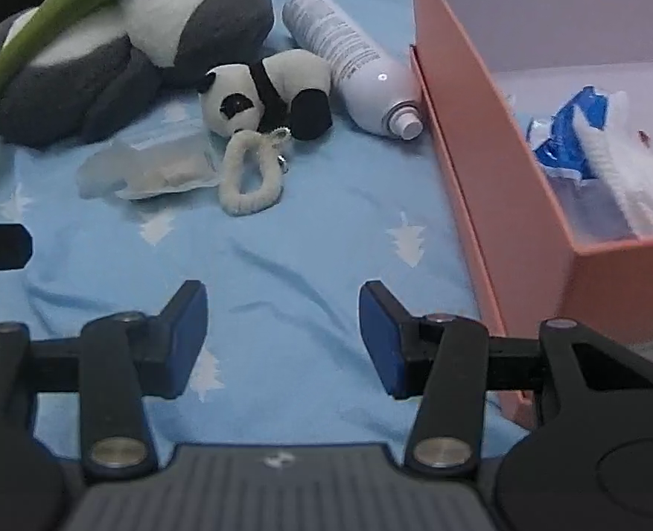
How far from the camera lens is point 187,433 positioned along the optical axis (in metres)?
0.254

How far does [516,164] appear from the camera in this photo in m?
0.204

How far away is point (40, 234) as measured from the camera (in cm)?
35.7

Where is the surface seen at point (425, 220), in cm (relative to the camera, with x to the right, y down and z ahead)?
(6.3, -2.8, 34.9)

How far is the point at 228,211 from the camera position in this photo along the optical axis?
371 millimetres

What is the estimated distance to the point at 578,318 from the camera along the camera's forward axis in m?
0.176

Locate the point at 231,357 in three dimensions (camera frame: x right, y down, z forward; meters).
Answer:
(-0.049, 0.050, 0.290)

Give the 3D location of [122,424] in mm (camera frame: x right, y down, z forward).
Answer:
(-25, 21, 65)

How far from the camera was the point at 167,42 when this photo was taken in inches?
17.01

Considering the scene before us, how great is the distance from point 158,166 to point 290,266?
0.132m

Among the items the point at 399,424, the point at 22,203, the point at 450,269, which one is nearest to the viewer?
the point at 399,424

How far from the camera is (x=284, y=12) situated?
51.0cm

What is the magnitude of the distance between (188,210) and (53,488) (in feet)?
1.104

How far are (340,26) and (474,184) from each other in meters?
0.232

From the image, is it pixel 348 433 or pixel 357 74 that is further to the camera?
pixel 357 74

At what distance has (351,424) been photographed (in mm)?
257

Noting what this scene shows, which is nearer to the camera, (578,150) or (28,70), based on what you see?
(578,150)

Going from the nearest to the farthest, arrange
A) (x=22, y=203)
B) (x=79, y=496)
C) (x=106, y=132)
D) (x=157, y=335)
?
(x=79, y=496) → (x=157, y=335) → (x=22, y=203) → (x=106, y=132)

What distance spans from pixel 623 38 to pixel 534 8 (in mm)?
104

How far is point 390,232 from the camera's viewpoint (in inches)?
13.57

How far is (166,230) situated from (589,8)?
0.405 meters

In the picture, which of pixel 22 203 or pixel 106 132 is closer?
pixel 22 203

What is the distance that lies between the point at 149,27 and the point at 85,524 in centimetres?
46.0
